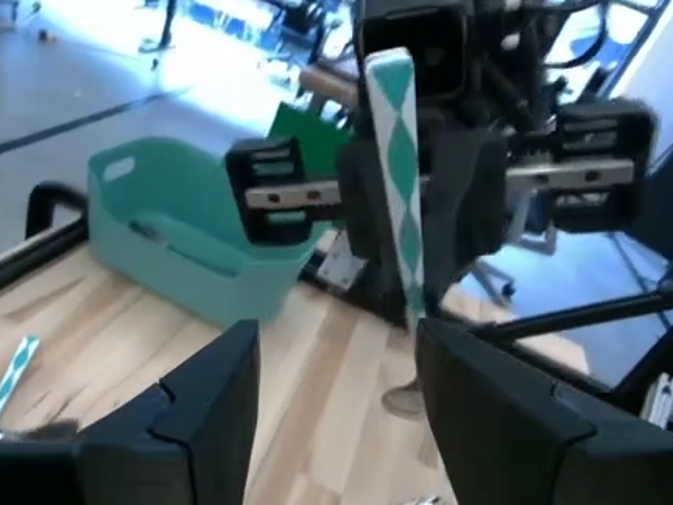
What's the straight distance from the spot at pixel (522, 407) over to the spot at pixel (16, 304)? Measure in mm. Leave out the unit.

555

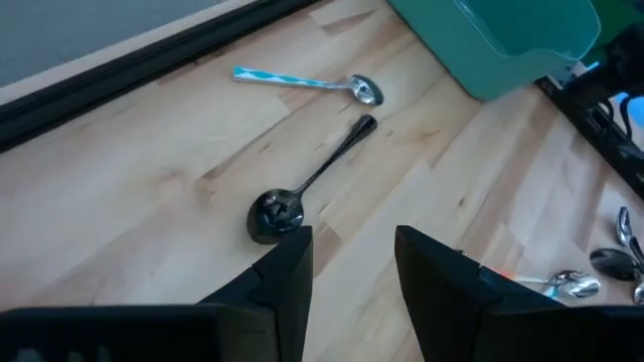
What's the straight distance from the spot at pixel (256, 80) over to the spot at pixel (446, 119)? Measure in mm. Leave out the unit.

251

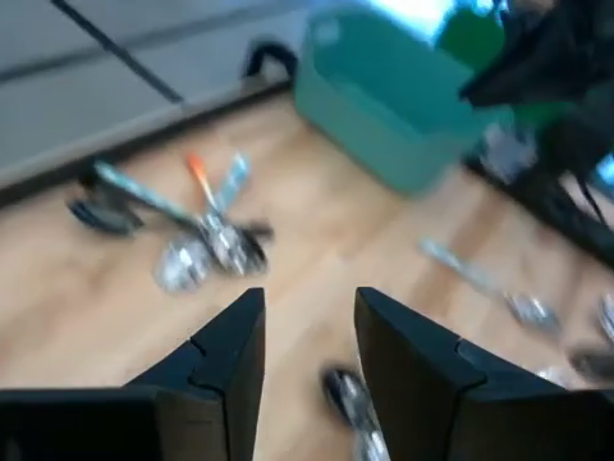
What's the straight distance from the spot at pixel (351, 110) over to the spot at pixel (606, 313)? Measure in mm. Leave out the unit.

421

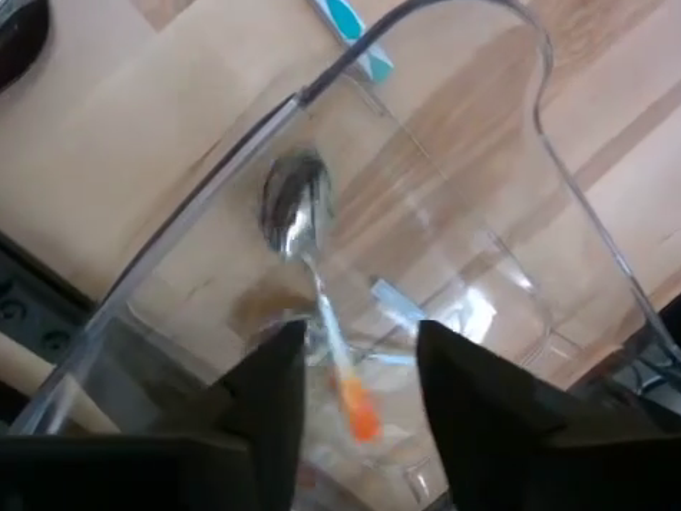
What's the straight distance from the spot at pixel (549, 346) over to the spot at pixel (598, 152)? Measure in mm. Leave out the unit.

126

